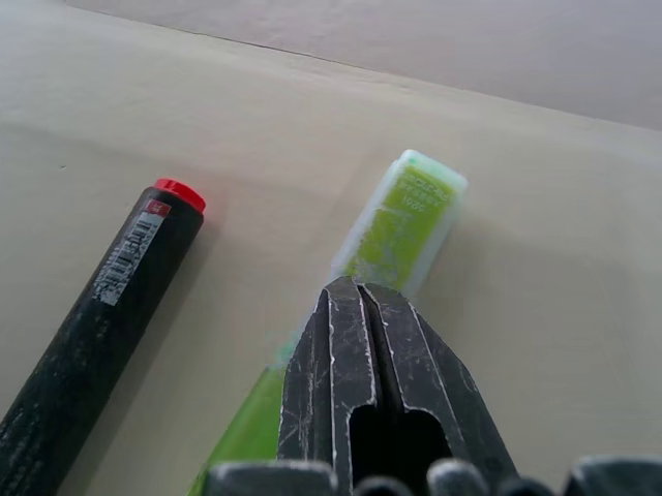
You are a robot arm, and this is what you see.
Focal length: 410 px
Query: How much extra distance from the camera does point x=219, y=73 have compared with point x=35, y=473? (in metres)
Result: 0.069
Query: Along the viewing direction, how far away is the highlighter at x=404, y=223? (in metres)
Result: 0.120
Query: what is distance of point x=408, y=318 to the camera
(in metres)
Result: 0.073
